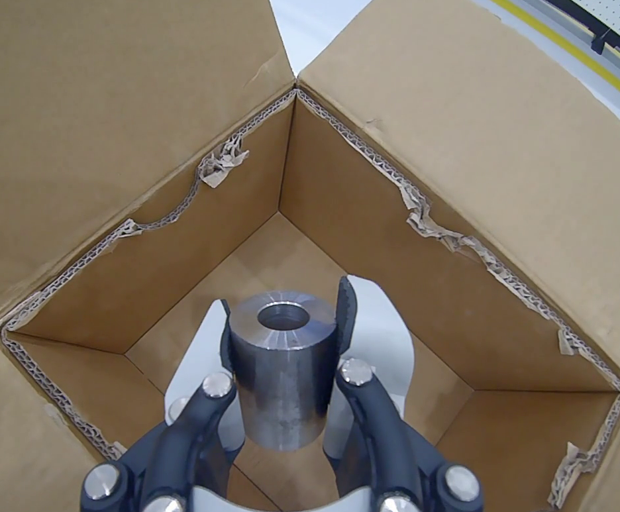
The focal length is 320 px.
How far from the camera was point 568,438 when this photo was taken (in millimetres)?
197

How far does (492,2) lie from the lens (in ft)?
5.514

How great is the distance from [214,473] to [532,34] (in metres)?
2.281

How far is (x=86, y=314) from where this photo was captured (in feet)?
0.661

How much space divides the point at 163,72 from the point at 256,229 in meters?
0.197

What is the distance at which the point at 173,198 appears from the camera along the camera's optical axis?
0.670ft

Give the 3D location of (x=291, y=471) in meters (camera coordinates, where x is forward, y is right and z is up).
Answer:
(0.275, -0.018, -0.201)

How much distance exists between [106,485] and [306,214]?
0.284 meters

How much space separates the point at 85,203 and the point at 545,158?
0.288 metres

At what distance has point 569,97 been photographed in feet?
0.742

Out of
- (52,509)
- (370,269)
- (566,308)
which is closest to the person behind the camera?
(52,509)

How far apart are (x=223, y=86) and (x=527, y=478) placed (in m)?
0.316

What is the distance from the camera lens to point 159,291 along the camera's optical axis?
265 mm

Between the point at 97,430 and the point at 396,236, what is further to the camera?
the point at 396,236

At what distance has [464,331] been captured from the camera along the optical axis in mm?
276

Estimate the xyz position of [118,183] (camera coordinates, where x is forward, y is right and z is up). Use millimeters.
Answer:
(175, -108, 40)

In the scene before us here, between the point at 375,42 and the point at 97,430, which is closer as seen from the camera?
the point at 97,430

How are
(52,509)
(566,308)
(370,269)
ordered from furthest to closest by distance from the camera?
(370,269) > (566,308) > (52,509)

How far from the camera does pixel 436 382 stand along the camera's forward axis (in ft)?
1.080

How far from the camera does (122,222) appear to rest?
0.599 feet

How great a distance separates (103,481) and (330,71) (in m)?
0.252

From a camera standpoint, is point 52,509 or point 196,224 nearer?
point 52,509

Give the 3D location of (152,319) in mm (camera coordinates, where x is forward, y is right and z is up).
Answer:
(288, -151, -61)
